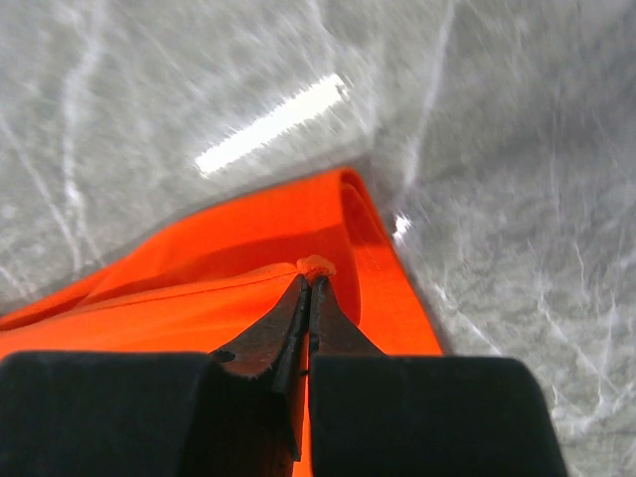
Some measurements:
The real-world distance between the spot at pixel (119, 74) and the spot at pixel (427, 181) is approximately 7 inches.
Measured from the camera, the spot at pixel (119, 74) is 8 inches away.
The range from the camera to the spot at pixel (427, 181) is 7 inches.
Along the camera's viewing axis, the spot at pixel (249, 363) is 3 inches out.
